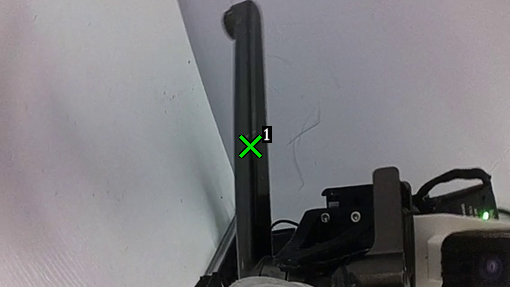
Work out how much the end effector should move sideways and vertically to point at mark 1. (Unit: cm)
Left 1.7 cm; up 0.6 cm.
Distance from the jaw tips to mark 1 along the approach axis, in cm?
Around 8.8 cm.
